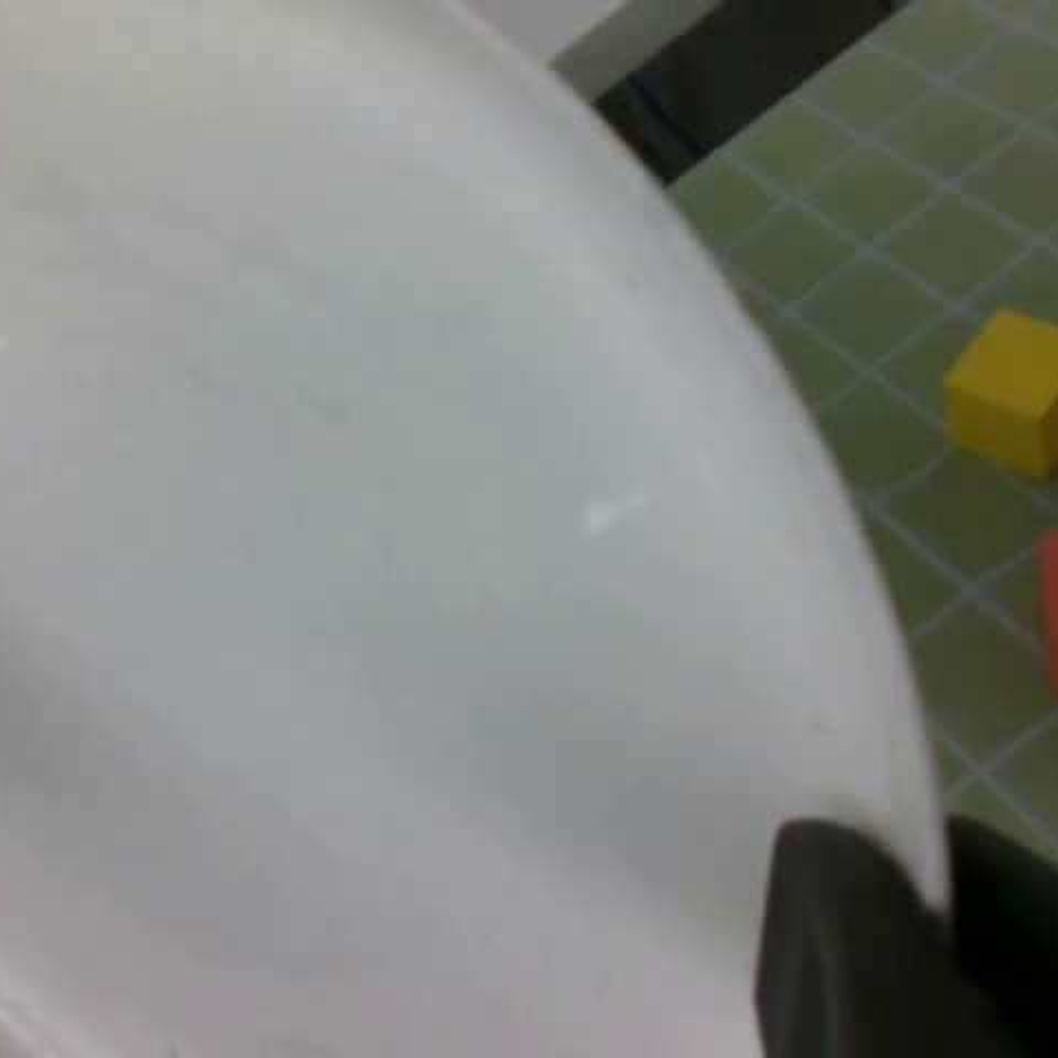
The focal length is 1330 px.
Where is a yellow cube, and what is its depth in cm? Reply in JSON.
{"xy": [1012, 393], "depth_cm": 43.1}
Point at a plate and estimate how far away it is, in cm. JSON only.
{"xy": [272, 552], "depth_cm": 15.4}
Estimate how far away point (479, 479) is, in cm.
13.3
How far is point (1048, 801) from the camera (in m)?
0.40
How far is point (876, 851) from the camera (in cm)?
10.7
